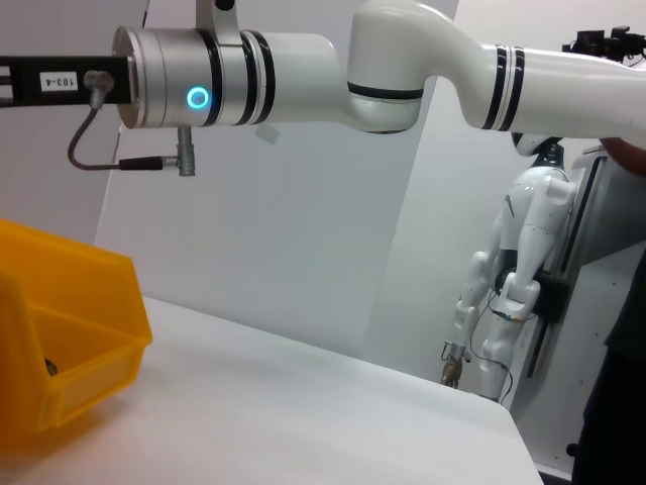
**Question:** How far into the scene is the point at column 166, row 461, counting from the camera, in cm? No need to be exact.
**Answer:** 44 cm.

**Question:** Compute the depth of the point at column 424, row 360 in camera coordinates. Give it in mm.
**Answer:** 2452 mm.

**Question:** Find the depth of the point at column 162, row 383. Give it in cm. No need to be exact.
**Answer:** 58 cm.

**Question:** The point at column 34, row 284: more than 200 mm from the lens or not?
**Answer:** Yes.

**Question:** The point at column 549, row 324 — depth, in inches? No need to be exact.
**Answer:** 78 in.

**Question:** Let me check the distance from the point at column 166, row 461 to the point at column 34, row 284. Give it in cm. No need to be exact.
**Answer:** 18 cm.

